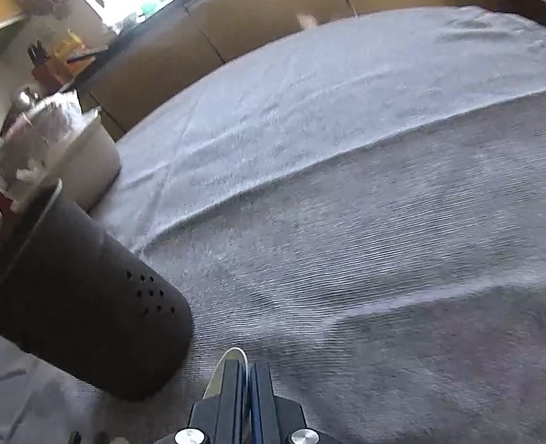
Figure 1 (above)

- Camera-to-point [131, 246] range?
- It's 0.266 m away.
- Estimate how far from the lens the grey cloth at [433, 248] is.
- Around 0.136 m.
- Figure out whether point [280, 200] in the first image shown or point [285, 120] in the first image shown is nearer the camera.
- Point [280, 200] in the first image shown is the nearer one.
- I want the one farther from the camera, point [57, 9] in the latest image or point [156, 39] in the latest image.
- That would be point [57, 9] in the latest image.
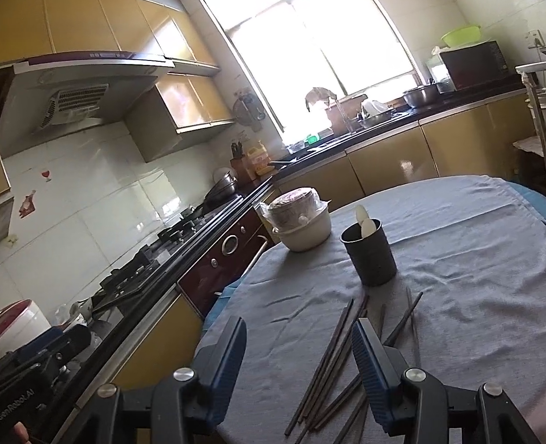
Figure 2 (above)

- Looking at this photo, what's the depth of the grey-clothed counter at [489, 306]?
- I'd estimate 0.266 m.
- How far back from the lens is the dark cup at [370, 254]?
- It's about 0.441 m away.
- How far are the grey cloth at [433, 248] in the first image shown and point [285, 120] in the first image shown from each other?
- approx 0.182 m
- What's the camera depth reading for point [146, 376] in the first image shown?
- Roughly 0.142 m.
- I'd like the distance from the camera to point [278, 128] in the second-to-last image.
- Estimated at 0.275 m.
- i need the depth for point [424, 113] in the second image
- Point [424, 113] in the second image sits about 1.136 m away.
